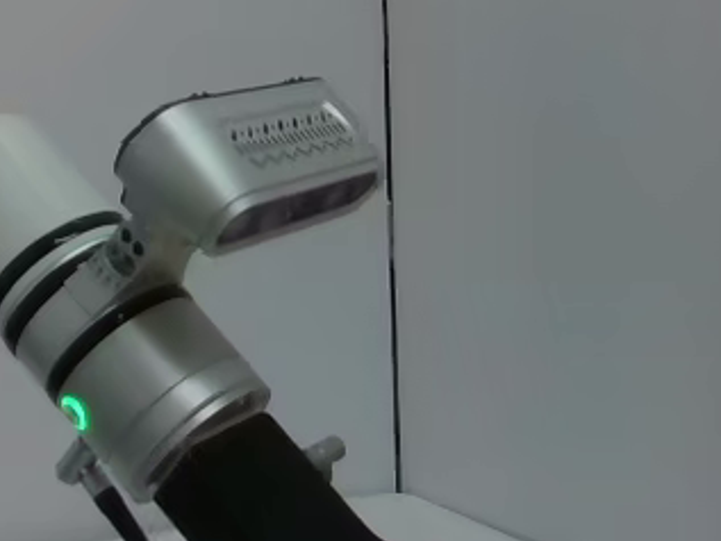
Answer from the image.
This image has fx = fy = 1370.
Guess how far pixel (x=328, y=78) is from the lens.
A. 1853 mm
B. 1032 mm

B.

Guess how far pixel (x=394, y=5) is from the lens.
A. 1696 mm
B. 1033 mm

B.

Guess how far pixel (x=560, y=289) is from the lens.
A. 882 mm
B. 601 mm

A.

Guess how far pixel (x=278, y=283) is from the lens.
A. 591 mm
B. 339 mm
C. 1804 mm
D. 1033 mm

D.

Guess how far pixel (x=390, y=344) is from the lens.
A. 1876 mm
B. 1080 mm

B.

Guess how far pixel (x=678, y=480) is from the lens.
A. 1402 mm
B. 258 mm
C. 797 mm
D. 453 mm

C.

